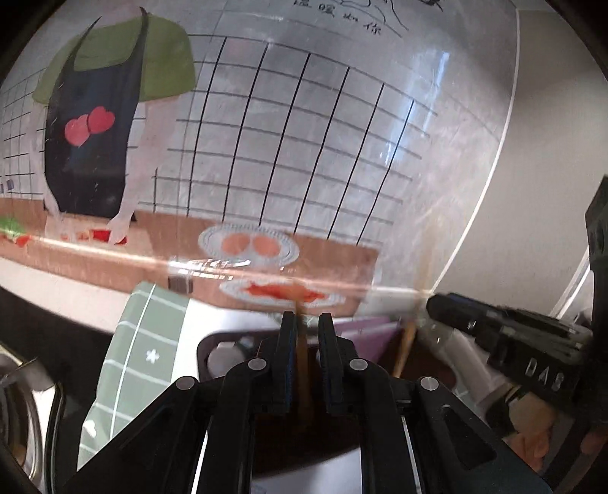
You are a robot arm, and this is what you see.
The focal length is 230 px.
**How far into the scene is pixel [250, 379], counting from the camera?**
The camera is 0.069 meters from pixel [250, 379].

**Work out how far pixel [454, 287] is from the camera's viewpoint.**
About 0.323 meters from the camera.

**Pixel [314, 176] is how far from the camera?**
I'd say 0.230 meters.

